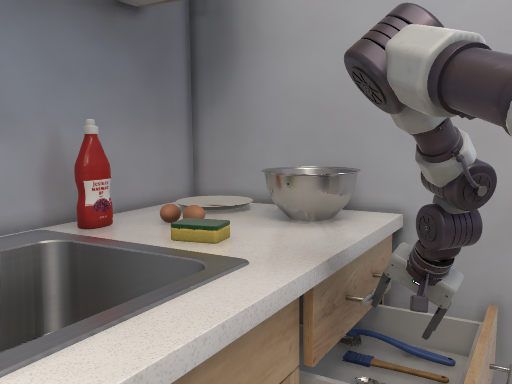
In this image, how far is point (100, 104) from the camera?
1136mm

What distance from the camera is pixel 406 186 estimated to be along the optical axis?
3.724ft

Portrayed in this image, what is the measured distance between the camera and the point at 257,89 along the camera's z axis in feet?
4.295

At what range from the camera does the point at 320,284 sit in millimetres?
775

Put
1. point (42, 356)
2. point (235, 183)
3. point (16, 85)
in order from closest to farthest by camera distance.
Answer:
point (42, 356) → point (16, 85) → point (235, 183)

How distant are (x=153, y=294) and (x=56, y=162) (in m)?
0.582

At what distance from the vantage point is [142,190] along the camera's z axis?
4.168 ft

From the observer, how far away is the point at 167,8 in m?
1.316

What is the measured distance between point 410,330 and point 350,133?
0.481 m

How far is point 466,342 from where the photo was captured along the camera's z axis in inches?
40.85

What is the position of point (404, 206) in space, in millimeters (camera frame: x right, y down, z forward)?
(350, 34, 1143)

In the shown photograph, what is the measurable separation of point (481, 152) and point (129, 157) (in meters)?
0.825

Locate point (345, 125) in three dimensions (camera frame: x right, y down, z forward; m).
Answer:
(0.220, -0.164, 1.194)

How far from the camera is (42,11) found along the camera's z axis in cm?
99.4

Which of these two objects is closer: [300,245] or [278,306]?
[278,306]

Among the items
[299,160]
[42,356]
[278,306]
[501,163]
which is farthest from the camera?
[299,160]

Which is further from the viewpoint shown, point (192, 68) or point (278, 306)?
point (192, 68)

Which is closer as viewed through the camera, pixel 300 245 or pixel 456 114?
pixel 456 114

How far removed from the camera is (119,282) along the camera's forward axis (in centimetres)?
82.8

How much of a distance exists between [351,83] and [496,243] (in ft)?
1.605

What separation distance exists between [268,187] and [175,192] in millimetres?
410

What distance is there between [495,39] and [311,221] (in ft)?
1.766

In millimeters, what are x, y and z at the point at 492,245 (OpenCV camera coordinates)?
(514, 116, 1055)
